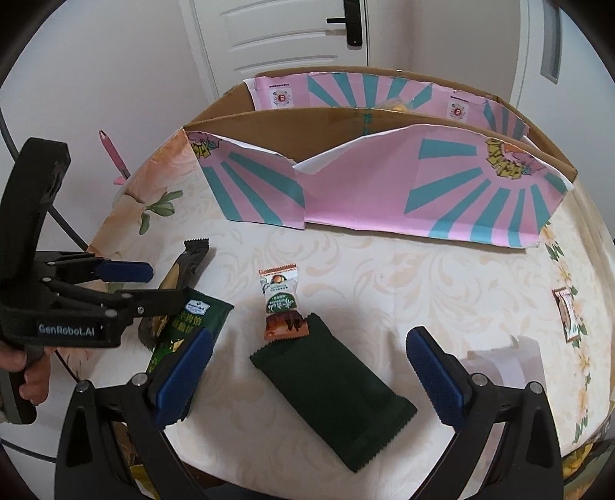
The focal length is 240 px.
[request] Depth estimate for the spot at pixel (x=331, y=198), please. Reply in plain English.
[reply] Depth: 16.5 cm.
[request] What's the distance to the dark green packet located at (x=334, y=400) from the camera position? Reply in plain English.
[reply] 11.8 cm from the camera.
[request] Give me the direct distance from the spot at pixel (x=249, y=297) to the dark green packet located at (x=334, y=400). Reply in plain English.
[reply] About 9.3 cm apart.
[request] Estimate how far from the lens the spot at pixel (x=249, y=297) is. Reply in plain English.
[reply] Around 16.7 cm.
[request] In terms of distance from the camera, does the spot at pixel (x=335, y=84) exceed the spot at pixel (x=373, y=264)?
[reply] yes
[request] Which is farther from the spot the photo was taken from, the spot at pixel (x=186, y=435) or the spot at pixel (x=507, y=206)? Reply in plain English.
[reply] That would be the spot at pixel (x=507, y=206).
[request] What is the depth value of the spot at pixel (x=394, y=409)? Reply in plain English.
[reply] Maybe 11.1 cm.
